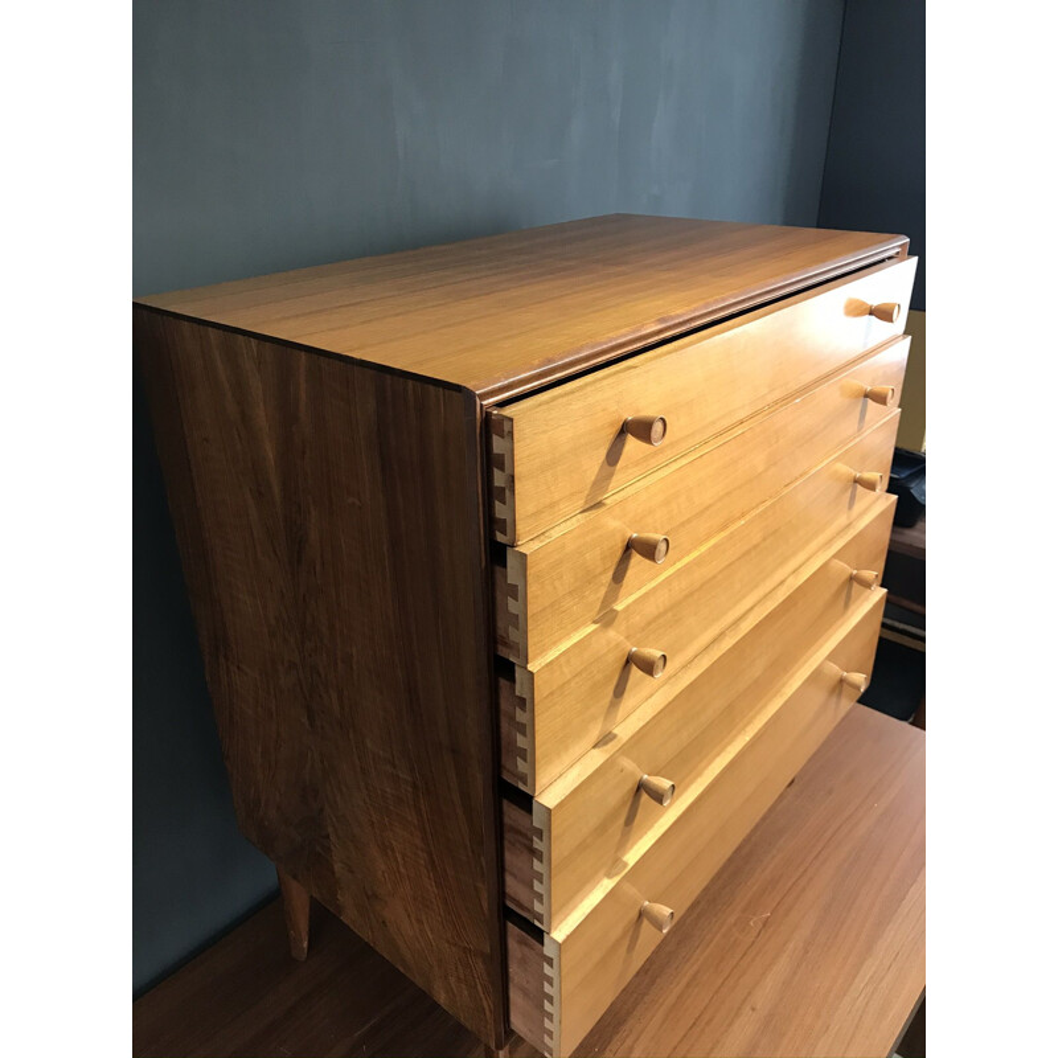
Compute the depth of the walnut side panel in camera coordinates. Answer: 1.45 m
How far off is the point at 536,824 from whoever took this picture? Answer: 1.41 m
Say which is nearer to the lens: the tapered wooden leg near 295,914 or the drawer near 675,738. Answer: the drawer
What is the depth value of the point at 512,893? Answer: 1.47 m
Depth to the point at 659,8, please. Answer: 2.14 m
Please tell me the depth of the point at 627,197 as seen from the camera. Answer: 2.24 m
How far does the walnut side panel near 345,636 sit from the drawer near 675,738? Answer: 0.40 m
